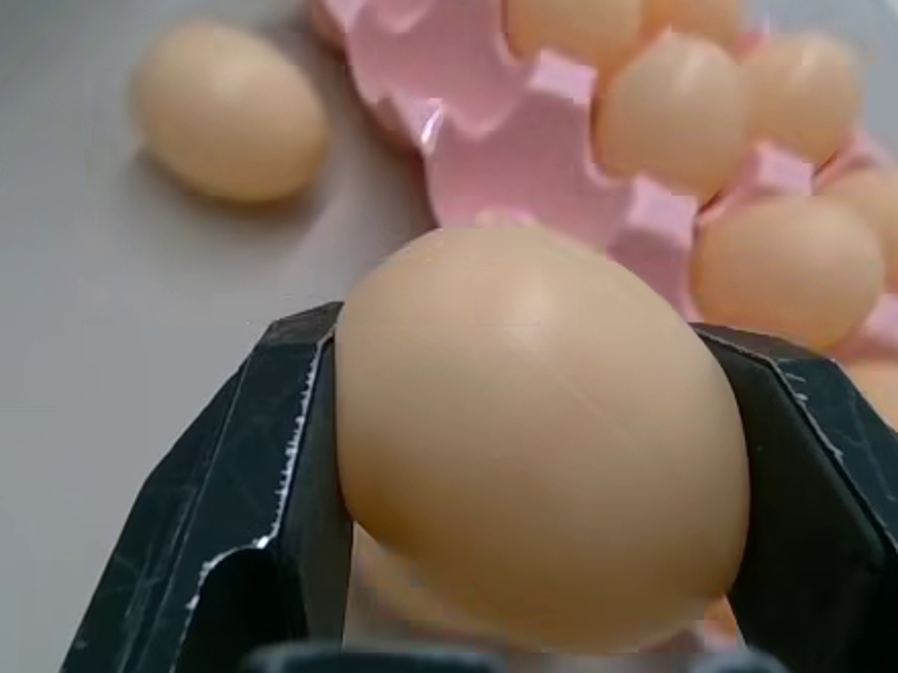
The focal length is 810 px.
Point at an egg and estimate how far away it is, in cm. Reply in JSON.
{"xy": [541, 447], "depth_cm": 7.4}
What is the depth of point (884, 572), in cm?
6.1
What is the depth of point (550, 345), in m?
0.077
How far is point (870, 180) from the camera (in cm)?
21.3
